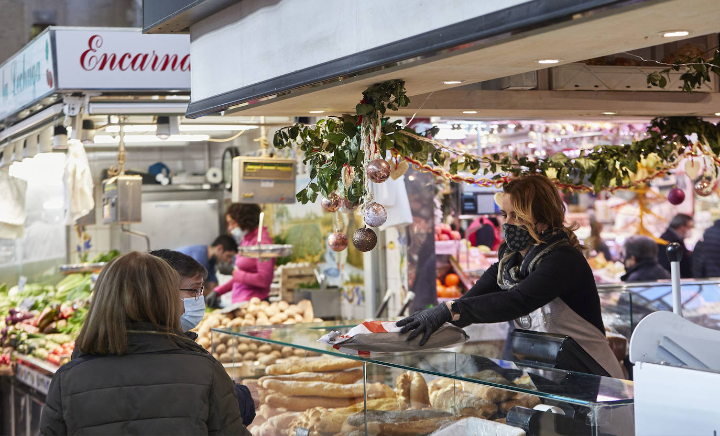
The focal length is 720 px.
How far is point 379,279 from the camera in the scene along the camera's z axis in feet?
26.0

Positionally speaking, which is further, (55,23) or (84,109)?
(55,23)

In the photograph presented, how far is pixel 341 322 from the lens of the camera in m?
4.12

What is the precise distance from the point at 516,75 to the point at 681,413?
228 centimetres

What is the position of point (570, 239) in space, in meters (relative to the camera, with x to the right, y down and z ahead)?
(0.96, 0.10, 3.28)

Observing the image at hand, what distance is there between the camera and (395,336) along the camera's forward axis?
278 centimetres

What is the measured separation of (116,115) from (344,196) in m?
3.58

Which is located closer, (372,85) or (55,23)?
(372,85)

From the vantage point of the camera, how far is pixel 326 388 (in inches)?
117

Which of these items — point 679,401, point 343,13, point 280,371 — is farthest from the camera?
point 280,371

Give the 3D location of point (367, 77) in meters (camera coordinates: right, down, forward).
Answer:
(0.03, -0.49, 2.52)

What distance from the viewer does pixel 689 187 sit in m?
9.37

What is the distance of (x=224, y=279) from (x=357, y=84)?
7374 millimetres

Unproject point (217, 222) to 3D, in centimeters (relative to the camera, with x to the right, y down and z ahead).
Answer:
(-231, 7, 1168)

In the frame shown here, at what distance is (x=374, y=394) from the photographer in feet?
8.96

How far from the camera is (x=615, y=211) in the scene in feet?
30.6

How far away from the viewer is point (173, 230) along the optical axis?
11.3 metres

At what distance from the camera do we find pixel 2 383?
21.2 feet

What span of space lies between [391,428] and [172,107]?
12.5ft

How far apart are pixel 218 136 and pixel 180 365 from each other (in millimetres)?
8263

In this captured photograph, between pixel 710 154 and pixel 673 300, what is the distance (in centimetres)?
216

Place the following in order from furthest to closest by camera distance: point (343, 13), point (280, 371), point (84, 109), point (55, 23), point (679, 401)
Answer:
1. point (55, 23)
2. point (84, 109)
3. point (280, 371)
4. point (343, 13)
5. point (679, 401)

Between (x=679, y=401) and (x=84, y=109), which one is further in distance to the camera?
(x=84, y=109)
